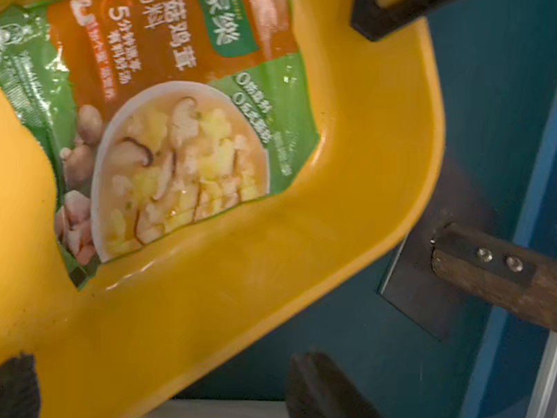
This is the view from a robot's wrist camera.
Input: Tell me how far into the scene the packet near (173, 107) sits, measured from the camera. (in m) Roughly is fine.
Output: 0.22 metres
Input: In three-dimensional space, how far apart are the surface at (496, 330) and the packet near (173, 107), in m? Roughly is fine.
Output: 0.53 metres
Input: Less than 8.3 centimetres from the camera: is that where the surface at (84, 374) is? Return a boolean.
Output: false
